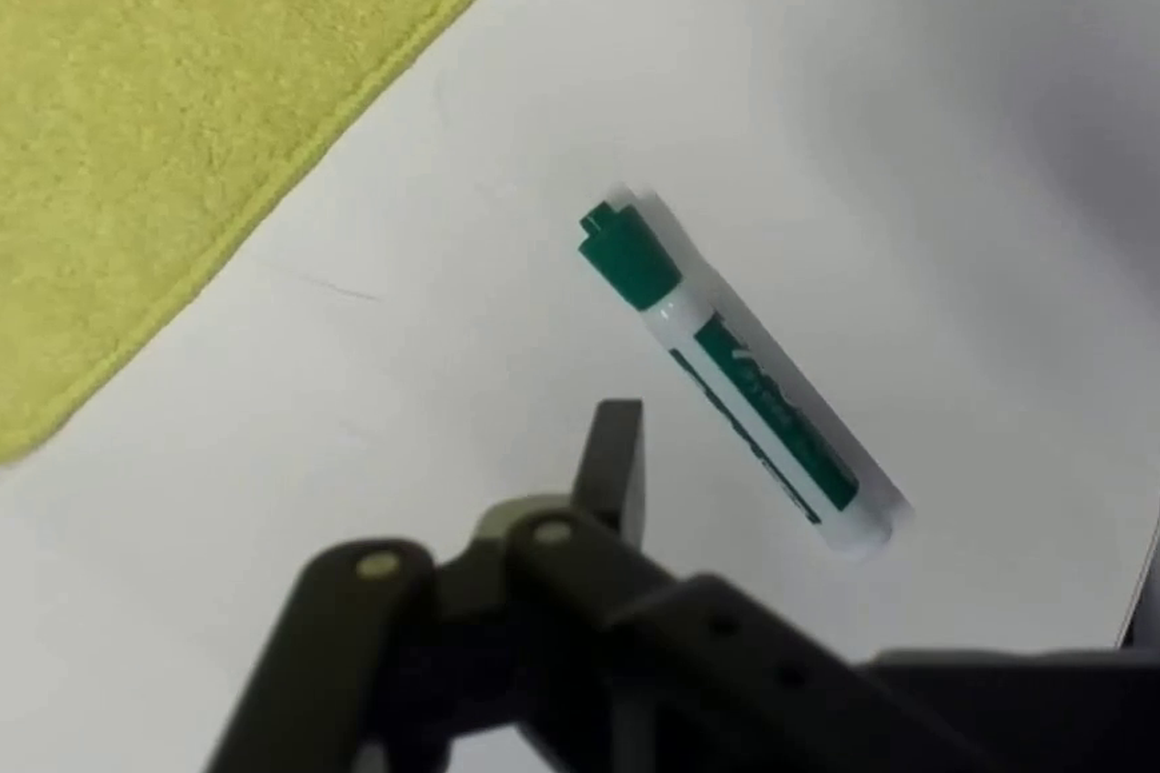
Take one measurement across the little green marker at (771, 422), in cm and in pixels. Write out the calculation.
Actual size: about 12.0 cm
Edges: (591, 210), (877, 547)
Size in the image = sqrt((877 - 591)^2 + (547 - 210)^2) = 442 px
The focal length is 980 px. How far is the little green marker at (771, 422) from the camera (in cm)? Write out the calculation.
Distance from the camera = focal length * actual size / size in the image = 980 * 12.0 / 442 = 26.6 cm
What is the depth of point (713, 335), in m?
0.252
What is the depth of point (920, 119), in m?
0.254
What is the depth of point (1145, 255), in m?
0.264
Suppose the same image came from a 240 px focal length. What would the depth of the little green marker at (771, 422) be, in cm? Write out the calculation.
Distance from the camera = focal length * actual size / size in the image = 240 * 12.0 / 442 = 6.5 cm
